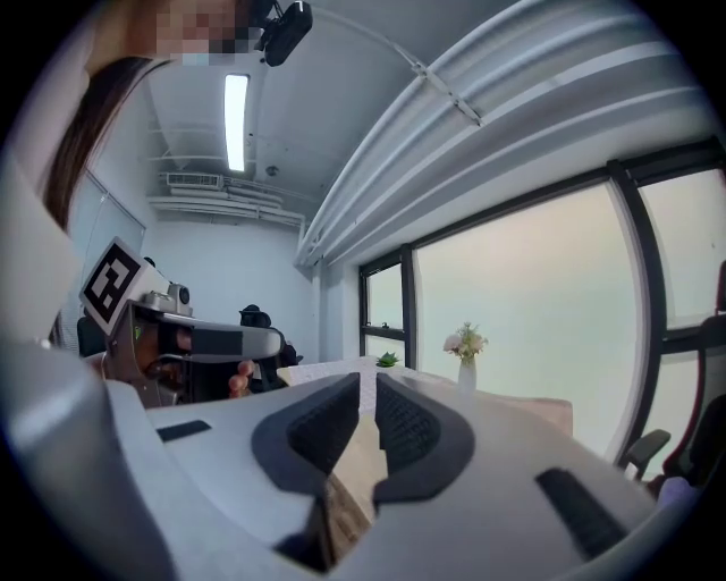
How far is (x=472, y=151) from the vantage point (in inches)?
29.25

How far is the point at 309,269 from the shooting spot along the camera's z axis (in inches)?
121.53

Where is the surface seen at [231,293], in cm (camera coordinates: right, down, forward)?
(-214.2, 6.7, 234.9)

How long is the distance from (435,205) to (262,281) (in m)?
2.746

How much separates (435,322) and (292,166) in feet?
9.455

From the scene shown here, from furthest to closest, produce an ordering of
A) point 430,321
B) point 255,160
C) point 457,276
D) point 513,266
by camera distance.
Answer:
point 255,160 → point 430,321 → point 457,276 → point 513,266

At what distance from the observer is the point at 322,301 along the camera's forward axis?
9.401 feet

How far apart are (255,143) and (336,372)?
2.885 m

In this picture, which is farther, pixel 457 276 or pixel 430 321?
pixel 430 321

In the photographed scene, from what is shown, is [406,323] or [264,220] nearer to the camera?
[406,323]

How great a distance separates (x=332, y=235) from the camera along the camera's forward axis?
75.11 inches

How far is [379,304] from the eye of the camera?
85.20 inches

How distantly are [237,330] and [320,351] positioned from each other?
9.449 ft

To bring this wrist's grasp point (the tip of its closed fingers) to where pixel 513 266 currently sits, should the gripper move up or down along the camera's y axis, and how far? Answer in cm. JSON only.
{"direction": "up", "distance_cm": 19.7}

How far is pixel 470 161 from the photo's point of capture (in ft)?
2.566

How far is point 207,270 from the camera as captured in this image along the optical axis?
216.5 centimetres

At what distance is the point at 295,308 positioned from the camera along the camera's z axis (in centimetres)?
285.8

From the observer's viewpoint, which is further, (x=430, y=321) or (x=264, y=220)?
(x=264, y=220)

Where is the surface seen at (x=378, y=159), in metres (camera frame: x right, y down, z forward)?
(0.079, -0.789, 0.894)

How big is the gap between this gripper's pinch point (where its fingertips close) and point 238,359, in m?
0.089

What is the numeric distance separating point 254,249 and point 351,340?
2236 millimetres

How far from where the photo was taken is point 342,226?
1.702 m

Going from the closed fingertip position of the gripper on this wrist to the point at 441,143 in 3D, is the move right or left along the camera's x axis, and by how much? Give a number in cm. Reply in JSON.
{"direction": "right", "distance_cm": 41.7}

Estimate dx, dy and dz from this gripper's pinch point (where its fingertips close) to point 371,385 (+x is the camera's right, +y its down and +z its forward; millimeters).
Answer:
(41, 465, 744)

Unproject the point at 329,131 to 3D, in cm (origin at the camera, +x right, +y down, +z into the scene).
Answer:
(-44.4, -196.9, 165.8)

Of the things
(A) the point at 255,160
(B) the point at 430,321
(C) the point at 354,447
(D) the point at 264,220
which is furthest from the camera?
(D) the point at 264,220

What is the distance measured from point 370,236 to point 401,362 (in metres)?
1.380
